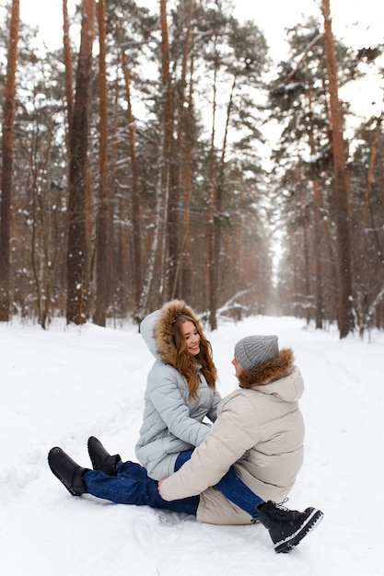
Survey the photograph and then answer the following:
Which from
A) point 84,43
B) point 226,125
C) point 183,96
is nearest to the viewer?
point 84,43

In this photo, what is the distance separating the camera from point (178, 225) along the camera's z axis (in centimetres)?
1515

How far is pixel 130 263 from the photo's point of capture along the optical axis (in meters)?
31.1

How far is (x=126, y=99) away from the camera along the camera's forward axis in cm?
1706

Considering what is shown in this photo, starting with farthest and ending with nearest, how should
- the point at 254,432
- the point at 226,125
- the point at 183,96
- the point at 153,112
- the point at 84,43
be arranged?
the point at 226,125 → the point at 153,112 → the point at 183,96 → the point at 84,43 → the point at 254,432

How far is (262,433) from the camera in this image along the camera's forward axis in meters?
2.43

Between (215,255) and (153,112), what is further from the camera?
(215,255)

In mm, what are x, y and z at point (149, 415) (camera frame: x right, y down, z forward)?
(-293, 882, 3020)

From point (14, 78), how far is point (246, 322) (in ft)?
83.8

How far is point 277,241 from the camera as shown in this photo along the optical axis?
58.9 metres

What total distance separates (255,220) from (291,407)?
3201 cm

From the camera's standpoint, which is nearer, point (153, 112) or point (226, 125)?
point (153, 112)

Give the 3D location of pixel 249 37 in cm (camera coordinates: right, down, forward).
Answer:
(228, -1002, 1744)

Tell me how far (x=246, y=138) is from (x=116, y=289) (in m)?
9.36

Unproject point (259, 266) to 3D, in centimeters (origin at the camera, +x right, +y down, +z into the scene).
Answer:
(883, -284, 5741)

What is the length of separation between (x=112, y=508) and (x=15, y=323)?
843 centimetres

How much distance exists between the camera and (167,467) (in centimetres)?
282

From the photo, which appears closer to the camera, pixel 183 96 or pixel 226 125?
pixel 183 96

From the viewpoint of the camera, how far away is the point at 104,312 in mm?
13383

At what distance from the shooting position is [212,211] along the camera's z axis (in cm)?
1892

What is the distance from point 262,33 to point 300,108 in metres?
3.41

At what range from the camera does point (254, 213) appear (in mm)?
24812

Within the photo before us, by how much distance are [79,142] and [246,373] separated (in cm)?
911
